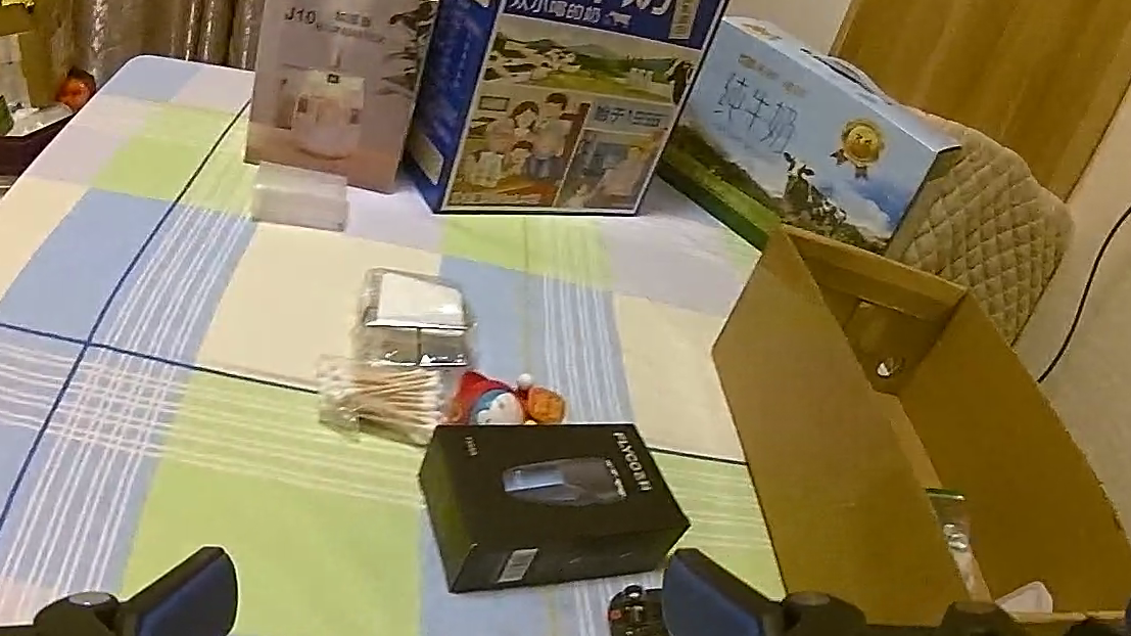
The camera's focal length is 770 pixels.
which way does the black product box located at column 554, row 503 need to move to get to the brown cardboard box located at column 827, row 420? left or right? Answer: right
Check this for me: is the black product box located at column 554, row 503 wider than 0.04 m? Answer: yes
